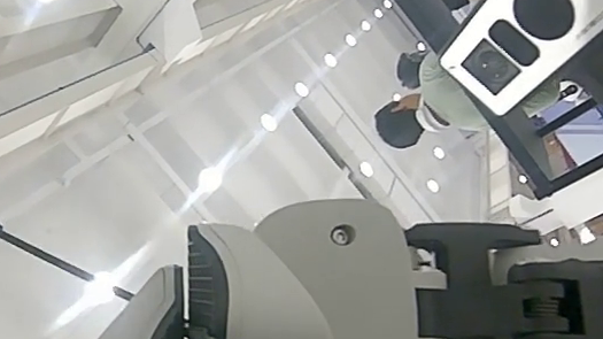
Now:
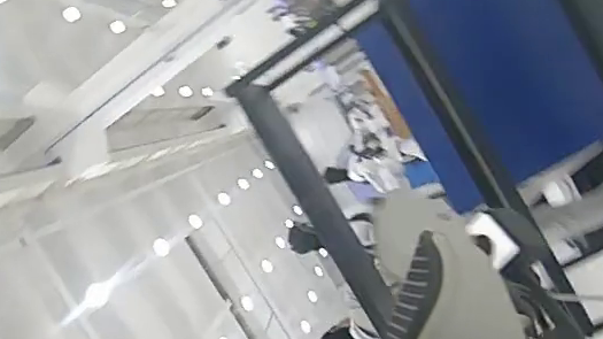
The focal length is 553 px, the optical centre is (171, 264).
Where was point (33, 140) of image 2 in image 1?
[123, 30]
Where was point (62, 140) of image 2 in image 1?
[151, 24]
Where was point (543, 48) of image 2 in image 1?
out of view
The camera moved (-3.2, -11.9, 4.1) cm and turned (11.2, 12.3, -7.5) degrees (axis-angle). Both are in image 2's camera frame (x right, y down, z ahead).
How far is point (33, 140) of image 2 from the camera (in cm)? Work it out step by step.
Match in image 1: (123, 30)
Lens distortion: small
Without the rotation = (123, 30) rotated by (-11.2, -12.3, 7.5) degrees = (30, 132)
Disparity in y = 132 − 140 = -8 px, too small to triangulate
Estimated depth ≈ 579.2 cm
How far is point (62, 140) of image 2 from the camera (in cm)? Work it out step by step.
Match in image 1: (151, 24)
Lens distortion: small
Without the rotation = (151, 24) rotated by (-11.2, -12.3, 7.5) degrees = (58, 132)
Disparity in y = 132 − 140 = -8 px, too small to triangulate
Estimated depth ≈ 588.3 cm
